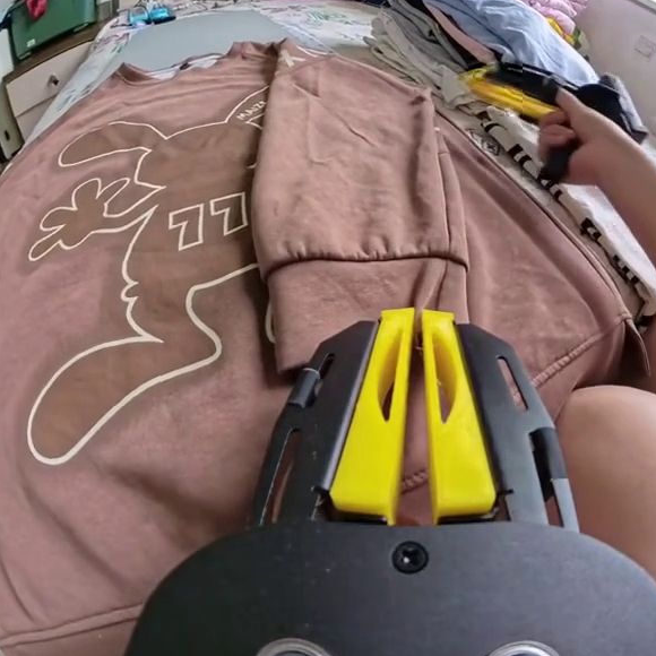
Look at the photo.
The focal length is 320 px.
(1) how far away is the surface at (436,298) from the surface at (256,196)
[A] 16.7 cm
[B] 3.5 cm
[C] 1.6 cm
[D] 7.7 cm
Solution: [A]
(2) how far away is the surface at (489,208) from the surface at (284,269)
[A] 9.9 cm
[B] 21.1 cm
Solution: [B]
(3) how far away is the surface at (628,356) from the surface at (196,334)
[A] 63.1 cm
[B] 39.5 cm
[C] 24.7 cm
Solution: [B]
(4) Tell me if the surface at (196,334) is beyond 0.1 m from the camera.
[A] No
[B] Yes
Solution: [B]
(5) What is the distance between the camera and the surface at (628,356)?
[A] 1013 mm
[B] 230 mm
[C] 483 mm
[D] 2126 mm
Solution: [B]
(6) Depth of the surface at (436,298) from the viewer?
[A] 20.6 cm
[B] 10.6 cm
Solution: [A]
